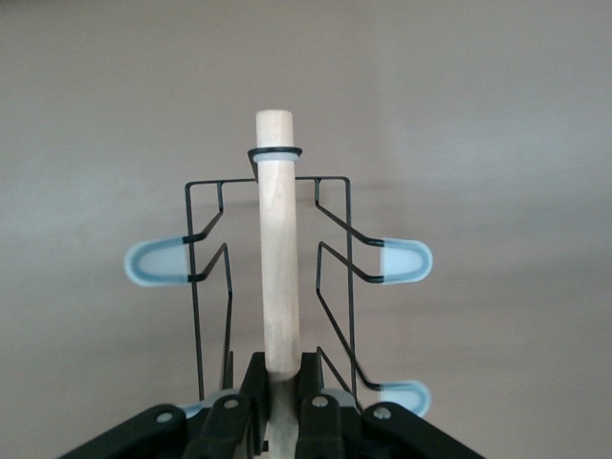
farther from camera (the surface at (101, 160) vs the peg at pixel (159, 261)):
surface at (101, 160)
